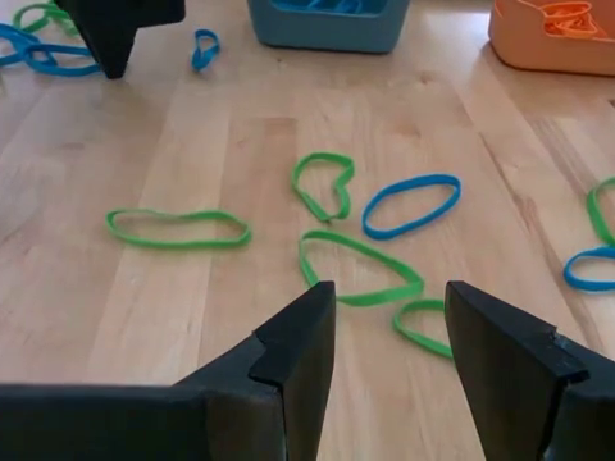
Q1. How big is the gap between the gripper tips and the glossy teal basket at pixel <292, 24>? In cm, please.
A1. 33.4 centimeters

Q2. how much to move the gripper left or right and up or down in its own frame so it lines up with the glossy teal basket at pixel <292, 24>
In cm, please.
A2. 6.6 centimeters left and 10.5 centimeters up

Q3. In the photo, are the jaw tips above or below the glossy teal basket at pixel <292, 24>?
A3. below

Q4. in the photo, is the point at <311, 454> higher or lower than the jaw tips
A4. lower

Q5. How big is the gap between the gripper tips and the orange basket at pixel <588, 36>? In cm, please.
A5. 37.7 centimeters

